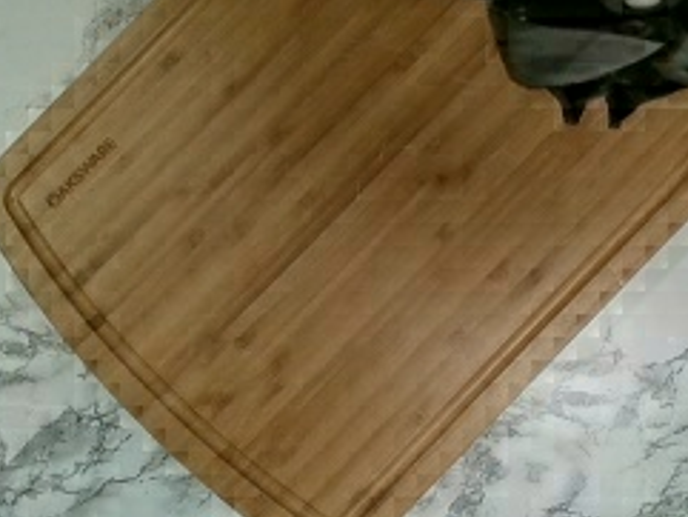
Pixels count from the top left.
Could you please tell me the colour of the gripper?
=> Black
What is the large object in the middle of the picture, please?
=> It is a wooden cutting board.
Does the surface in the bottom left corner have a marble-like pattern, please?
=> Yes, it does.
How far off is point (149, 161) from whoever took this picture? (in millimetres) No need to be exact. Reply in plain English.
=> Depth: 498mm.
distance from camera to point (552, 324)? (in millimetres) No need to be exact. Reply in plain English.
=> 452mm, roughly.
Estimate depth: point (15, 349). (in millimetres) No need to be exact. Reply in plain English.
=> I'd say 506mm.
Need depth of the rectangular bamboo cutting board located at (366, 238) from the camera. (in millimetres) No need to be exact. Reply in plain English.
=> Around 472mm.
